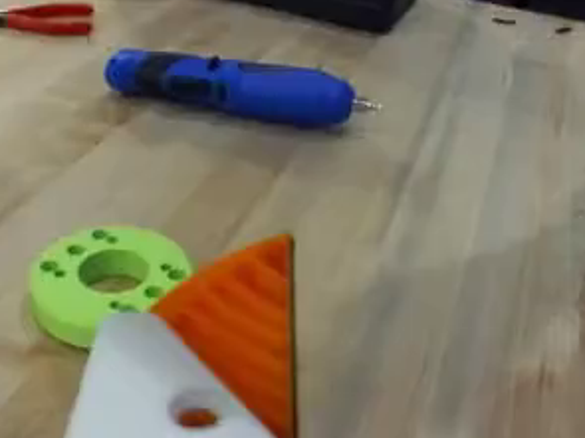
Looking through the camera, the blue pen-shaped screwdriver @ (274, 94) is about 57.4 cm away.
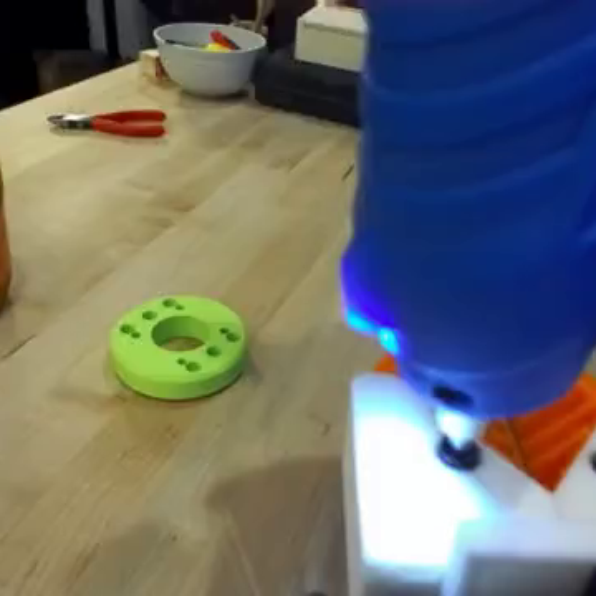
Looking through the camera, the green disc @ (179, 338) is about 41.7 cm away.
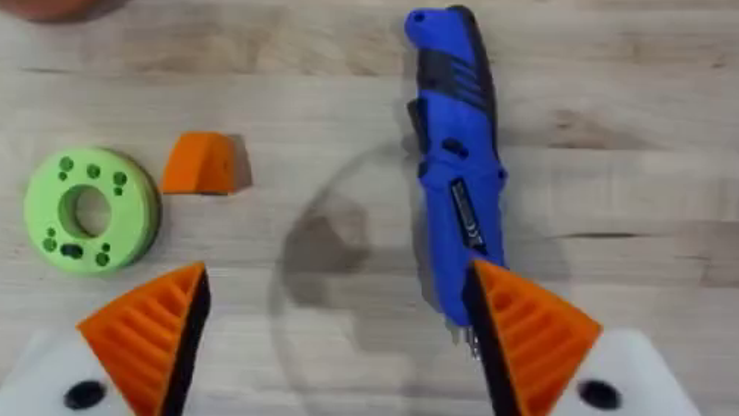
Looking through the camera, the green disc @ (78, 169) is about 36.6 cm away.
